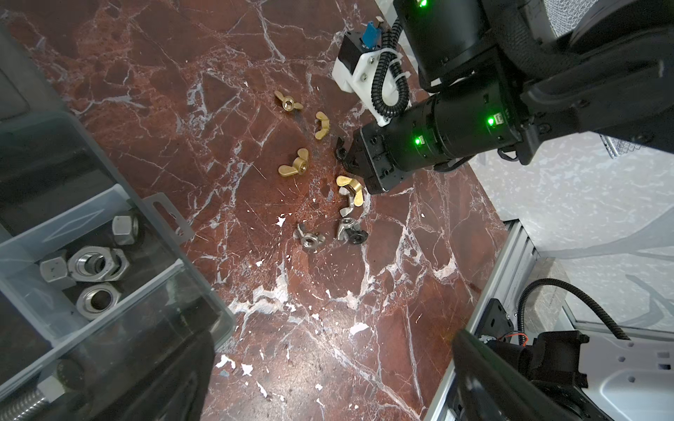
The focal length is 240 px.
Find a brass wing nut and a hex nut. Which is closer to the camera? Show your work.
Brass wing nut: pixel (289, 102), depth ≈ 30.9 cm
Hex nut: pixel (125, 222), depth ≈ 18.7 cm
Comparison: 18.7 < 30.9
Answer: hex nut
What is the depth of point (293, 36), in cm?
34.6
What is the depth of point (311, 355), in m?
0.26
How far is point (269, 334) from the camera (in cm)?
24.6
